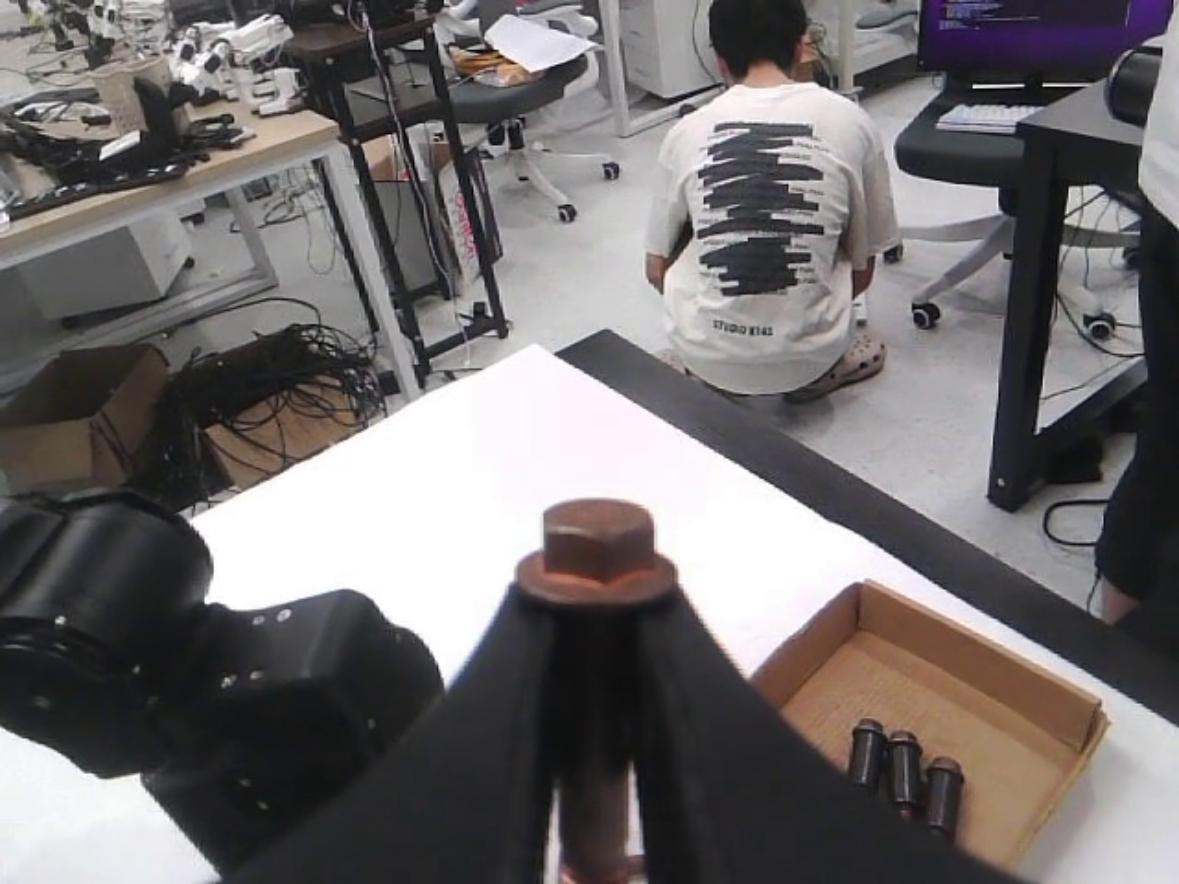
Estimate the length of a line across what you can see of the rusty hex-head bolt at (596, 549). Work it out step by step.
Real size ≈ 1.3 cm
Edge pixels: (596, 500), (596, 603)
Apparent size = 603 - 500 = 103 px
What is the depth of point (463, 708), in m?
0.085
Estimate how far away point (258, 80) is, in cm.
190.7
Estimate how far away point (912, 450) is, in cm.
185.9
